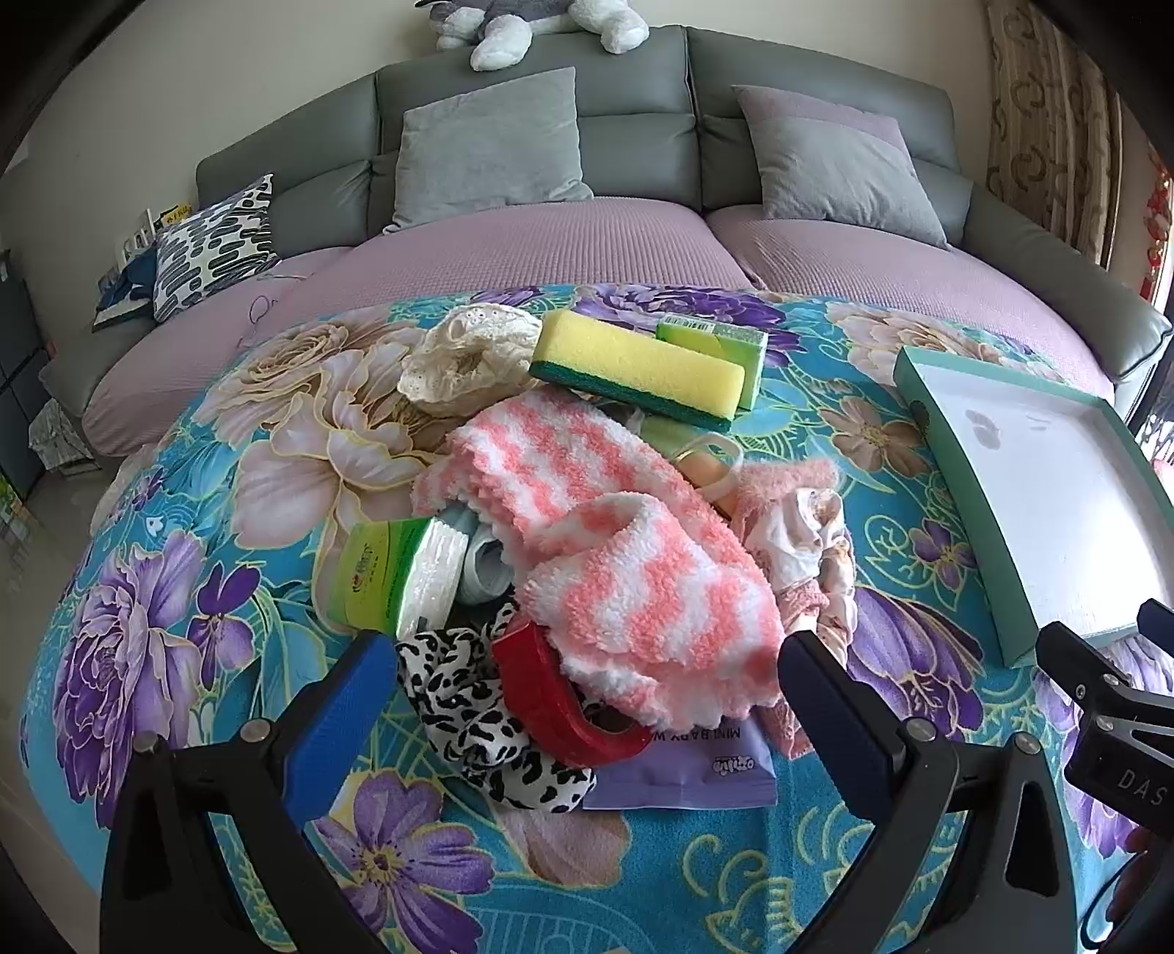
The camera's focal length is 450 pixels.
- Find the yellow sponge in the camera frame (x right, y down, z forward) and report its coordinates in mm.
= (-2, -66, 189)
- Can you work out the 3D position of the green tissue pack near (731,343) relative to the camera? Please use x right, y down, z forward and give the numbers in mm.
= (82, -90, 231)
